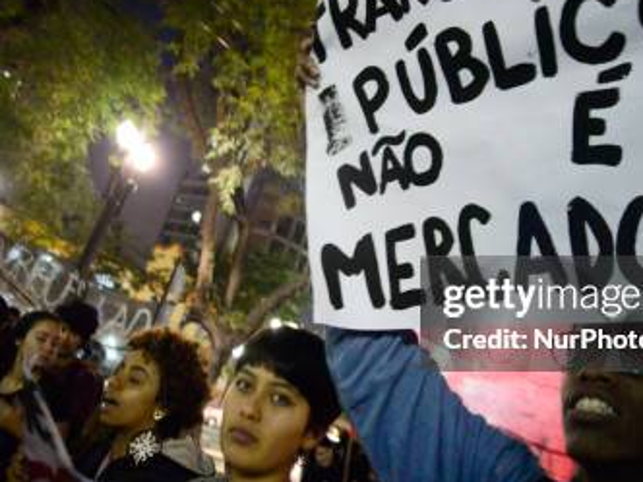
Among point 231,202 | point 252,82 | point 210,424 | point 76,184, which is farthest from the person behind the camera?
point 76,184

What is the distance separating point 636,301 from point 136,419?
295 cm

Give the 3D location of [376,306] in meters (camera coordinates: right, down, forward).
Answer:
(0.18, 0.21, 2.12)

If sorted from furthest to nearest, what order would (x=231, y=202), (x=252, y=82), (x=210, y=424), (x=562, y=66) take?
(x=210, y=424) > (x=231, y=202) > (x=252, y=82) > (x=562, y=66)

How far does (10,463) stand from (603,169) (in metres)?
3.29

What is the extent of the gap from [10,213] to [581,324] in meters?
34.5

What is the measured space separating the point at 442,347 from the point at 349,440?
3.48 meters

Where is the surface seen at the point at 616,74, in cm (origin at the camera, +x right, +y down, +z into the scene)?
(77, -44, 165)

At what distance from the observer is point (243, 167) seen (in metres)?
11.7

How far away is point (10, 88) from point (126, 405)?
10559 mm

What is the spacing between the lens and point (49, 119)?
12.0 metres

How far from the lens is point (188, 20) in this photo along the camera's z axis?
10042 millimetres

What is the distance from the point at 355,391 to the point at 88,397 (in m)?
2.97

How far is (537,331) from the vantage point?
194 centimetres

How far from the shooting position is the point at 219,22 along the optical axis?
32.8 feet

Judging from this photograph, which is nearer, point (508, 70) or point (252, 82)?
point (508, 70)

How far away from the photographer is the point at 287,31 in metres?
9.43

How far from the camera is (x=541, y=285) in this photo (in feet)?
5.94

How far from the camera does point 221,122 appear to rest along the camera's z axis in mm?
11166

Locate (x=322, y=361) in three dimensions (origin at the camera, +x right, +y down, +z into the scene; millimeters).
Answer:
(2, 439, 2425)

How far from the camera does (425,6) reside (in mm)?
2105

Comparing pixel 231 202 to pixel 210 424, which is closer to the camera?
pixel 231 202

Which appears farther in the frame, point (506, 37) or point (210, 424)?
point (210, 424)
